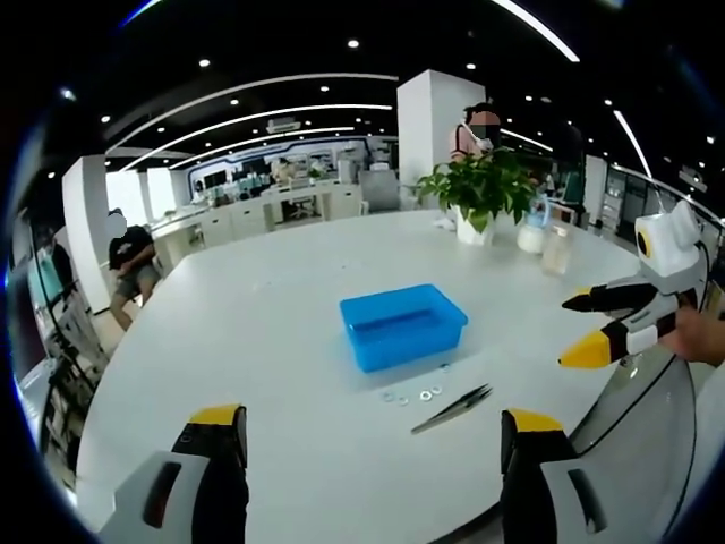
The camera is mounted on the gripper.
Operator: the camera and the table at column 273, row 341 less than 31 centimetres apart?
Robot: No
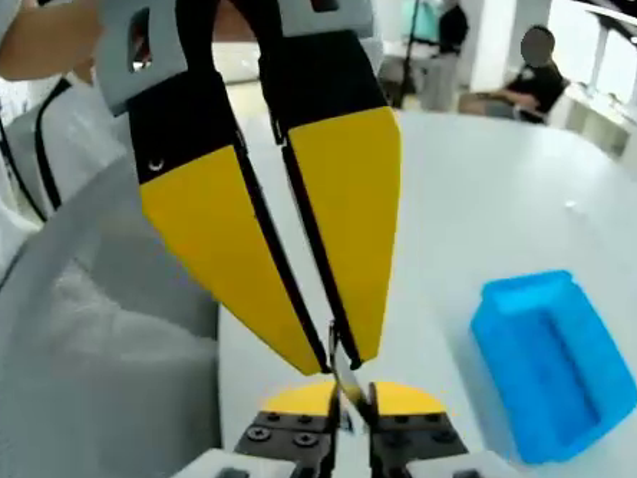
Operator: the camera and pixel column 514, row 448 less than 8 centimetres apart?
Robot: No
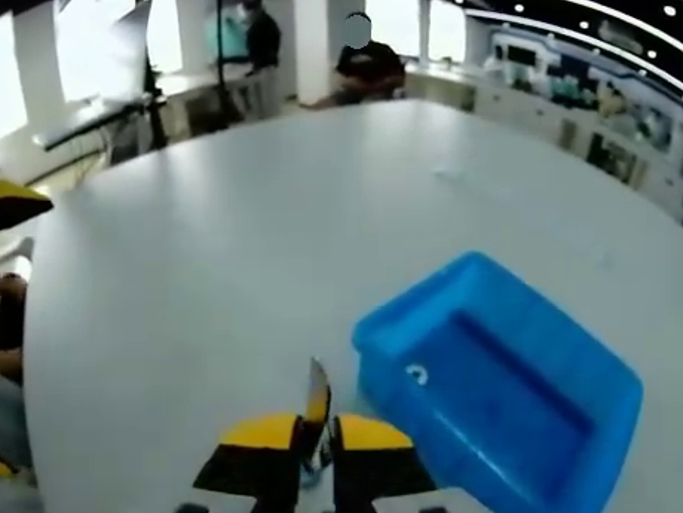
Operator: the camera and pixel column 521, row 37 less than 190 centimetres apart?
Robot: No
